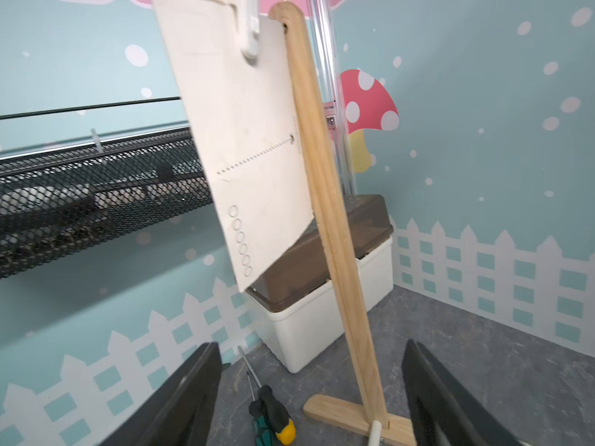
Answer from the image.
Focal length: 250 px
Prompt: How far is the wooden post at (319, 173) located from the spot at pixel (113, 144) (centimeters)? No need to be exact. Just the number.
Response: 33

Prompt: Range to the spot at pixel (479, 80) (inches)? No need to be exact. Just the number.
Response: 15

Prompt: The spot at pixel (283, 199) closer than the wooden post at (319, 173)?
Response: Yes

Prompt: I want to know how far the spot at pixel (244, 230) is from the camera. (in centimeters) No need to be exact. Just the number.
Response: 15

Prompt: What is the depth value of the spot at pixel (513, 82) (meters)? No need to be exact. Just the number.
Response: 0.35

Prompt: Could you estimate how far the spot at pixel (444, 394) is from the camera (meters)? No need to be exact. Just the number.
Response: 0.07

